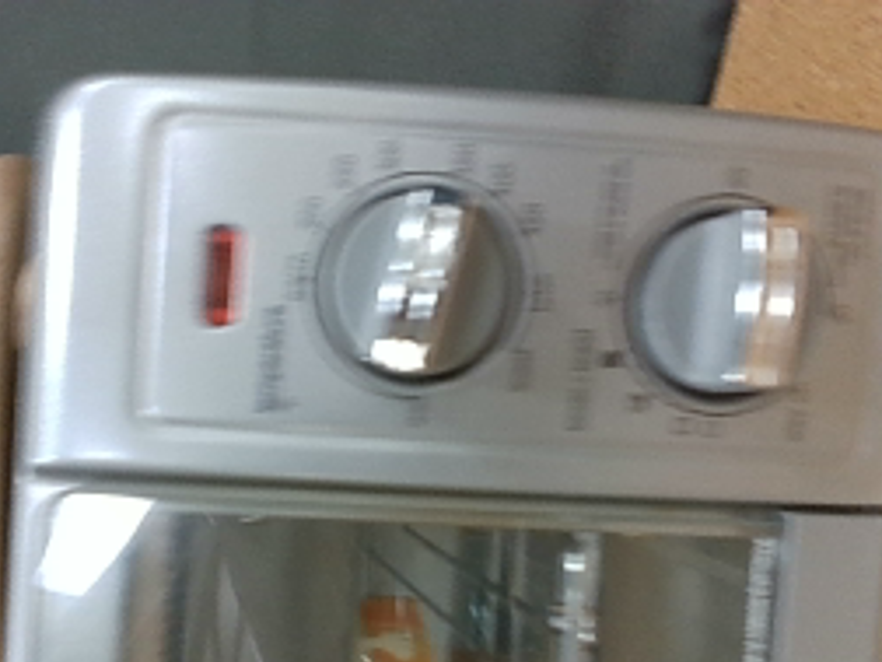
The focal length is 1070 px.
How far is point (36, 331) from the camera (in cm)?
21.2
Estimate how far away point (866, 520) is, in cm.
22.4
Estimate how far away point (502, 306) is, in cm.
20.4
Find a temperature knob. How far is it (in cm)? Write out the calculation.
Pixel: (719, 292)
Opposite edges: (631, 290), (801, 311)
Span in pixels = sqrt((801 - 631)^2 + (311 - 290)^2) = 171 px
Real span ≈ 3.2 cm
Depth = focal length * real span / span in pixels = 1070 * 3.2 / 171 = 20.0 cm
